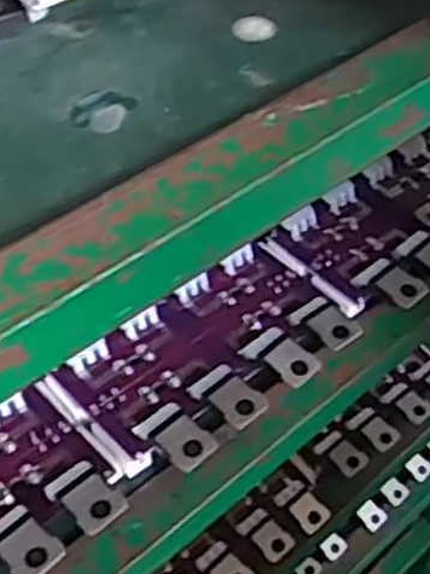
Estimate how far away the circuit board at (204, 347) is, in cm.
32.6
